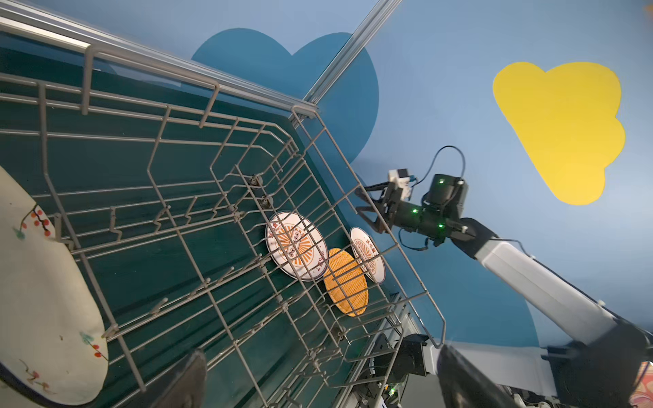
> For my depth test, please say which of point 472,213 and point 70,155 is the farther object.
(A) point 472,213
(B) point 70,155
(A)
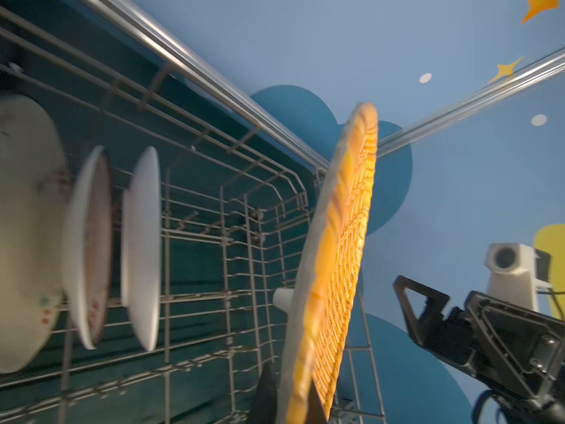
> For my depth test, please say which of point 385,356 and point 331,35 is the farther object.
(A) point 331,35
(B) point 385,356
(B)
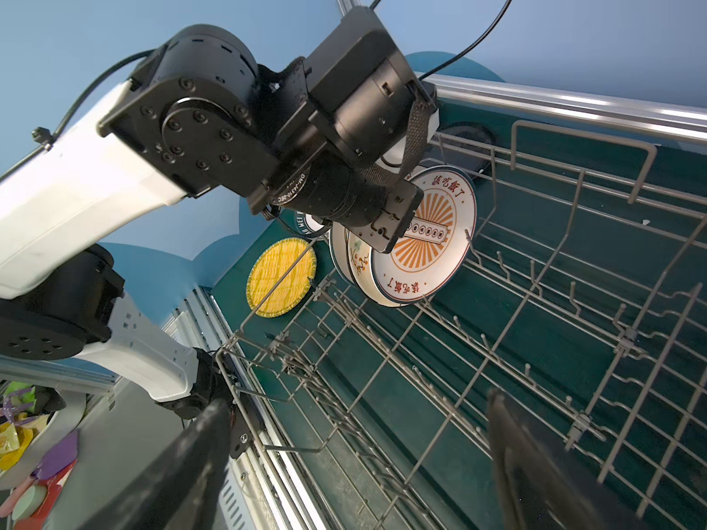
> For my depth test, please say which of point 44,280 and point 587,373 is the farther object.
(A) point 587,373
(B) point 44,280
(A)
